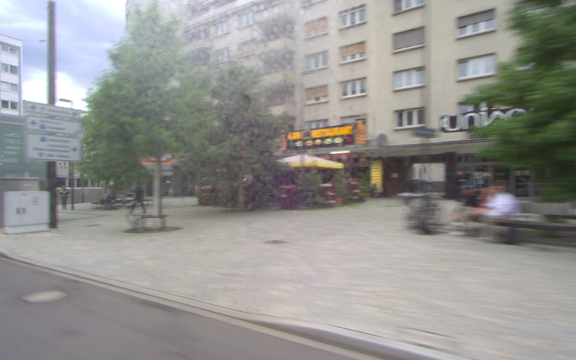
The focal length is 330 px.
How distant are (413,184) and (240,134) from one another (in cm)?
1840

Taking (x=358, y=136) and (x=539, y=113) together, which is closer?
(x=539, y=113)

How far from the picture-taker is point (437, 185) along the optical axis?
43.4 meters

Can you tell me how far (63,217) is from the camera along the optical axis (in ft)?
56.5

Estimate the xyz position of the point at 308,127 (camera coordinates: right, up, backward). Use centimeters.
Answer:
(182, 446, -2941)

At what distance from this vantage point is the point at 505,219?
7.98 m

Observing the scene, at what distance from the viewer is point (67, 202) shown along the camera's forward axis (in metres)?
23.0

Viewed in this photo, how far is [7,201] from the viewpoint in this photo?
12352 mm

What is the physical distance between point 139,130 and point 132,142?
1.21 meters

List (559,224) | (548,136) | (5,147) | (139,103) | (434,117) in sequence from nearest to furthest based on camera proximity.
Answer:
1. (548,136)
2. (559,224)
3. (139,103)
4. (5,147)
5. (434,117)

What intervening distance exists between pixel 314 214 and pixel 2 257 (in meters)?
11.2

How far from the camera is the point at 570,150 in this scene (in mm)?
7599

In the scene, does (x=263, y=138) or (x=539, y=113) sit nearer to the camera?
(x=539, y=113)

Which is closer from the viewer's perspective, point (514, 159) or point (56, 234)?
point (514, 159)

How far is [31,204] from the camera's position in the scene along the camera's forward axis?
1118 cm

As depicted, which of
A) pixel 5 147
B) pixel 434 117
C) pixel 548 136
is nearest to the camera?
pixel 548 136

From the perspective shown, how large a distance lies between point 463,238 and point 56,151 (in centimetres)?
1392

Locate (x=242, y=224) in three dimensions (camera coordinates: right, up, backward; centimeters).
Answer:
(-176, -164, -1276)

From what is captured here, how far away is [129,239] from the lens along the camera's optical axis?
30.6 feet

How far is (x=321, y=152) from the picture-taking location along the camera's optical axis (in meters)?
27.9

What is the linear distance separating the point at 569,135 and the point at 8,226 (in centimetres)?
1585

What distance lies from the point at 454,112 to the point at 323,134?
914cm

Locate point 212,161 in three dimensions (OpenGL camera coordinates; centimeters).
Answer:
(-336, 80, -1483)
